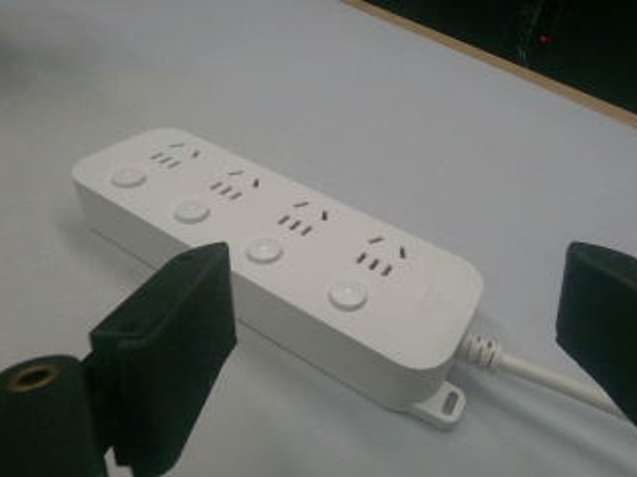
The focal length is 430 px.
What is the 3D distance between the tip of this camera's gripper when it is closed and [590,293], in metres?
0.048

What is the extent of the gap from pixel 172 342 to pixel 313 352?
114mm

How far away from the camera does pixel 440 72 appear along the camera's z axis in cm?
45.8

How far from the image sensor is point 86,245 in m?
0.226

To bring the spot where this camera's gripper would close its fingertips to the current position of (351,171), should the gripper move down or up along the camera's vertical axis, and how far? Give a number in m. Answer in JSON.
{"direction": "up", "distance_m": 0.052}

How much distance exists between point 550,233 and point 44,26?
0.497m

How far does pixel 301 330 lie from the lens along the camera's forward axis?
17.4 cm

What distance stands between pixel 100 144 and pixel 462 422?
0.902 feet

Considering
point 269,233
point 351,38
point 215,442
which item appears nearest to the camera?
point 215,442

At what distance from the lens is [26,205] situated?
245mm

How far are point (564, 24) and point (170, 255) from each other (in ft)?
6.183

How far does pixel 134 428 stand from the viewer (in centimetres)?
6.5

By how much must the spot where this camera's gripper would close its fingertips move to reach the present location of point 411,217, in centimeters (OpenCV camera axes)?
(4.1, -1.9, 15.3)

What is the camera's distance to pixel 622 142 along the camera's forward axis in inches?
14.65

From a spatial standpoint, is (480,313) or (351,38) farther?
(351,38)

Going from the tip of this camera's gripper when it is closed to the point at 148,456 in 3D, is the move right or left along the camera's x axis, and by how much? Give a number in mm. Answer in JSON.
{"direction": "left", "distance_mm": 42}

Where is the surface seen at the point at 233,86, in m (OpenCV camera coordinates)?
(-0.073, -0.133, 0.383)

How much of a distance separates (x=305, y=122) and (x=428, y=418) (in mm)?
249

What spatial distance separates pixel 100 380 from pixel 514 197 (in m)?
0.285

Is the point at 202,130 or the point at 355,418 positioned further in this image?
the point at 202,130

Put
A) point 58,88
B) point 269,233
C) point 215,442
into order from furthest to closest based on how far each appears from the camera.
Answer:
1. point 58,88
2. point 269,233
3. point 215,442

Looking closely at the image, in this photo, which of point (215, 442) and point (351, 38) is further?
point (351, 38)

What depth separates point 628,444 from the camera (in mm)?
165

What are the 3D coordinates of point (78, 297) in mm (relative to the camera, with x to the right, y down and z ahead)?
(-108, 26, 202)

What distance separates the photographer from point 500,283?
228 mm

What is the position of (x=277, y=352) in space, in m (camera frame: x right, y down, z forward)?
(-0.017, 0.049, 0.187)

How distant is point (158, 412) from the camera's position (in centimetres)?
6.5
